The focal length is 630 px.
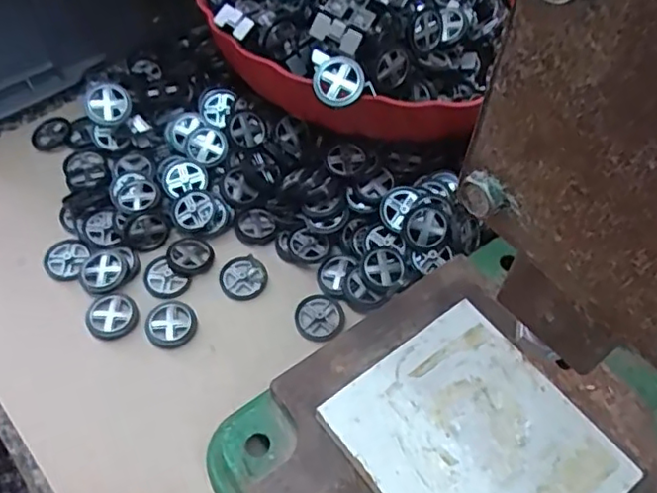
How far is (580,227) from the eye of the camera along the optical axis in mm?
130

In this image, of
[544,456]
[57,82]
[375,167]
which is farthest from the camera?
[57,82]

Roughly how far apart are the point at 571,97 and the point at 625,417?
22.5 cm

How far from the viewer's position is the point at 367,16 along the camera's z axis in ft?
1.130

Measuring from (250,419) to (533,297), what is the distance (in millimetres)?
174

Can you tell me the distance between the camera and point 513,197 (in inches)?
5.54

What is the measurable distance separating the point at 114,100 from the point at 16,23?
0.304 feet

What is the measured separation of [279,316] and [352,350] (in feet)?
0.218

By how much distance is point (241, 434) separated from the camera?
0.959 feet

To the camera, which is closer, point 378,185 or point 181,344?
point 181,344

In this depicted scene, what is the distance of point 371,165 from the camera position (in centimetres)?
38.1

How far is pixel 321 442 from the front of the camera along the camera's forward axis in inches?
10.97

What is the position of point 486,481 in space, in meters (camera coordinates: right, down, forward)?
(0.065, 0.097, 0.260)

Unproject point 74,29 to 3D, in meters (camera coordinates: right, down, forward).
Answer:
(-0.178, -0.152, 0.438)

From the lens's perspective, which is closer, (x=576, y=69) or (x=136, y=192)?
(x=576, y=69)

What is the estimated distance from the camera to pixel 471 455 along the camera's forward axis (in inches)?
10.46

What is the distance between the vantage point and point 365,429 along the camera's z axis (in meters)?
0.271

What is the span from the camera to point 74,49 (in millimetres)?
452

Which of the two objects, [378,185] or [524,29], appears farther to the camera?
[378,185]

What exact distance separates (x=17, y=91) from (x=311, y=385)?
30.0 cm

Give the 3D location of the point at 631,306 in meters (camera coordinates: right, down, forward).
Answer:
(0.063, 0.012, 0.130)

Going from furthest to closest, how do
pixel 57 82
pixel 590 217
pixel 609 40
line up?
1. pixel 57 82
2. pixel 590 217
3. pixel 609 40

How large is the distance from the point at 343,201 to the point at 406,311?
0.091m
